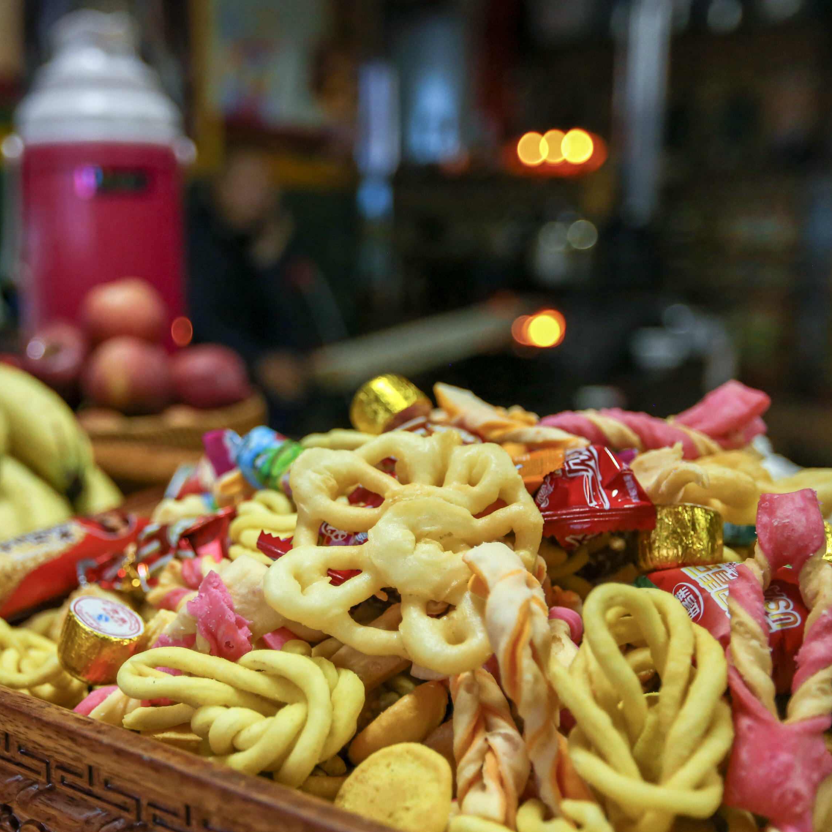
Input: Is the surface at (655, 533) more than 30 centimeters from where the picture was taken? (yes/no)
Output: Yes.
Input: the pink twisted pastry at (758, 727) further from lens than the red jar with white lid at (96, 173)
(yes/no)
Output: No.
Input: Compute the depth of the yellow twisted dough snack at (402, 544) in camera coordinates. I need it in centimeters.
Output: Roughly 39.3 centimeters.
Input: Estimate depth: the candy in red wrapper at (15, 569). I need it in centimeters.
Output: I'd estimate 53.1 centimeters.
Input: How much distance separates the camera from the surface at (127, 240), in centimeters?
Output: I'd say 102.4 centimeters.
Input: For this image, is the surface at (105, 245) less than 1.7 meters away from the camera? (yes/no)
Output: Yes.
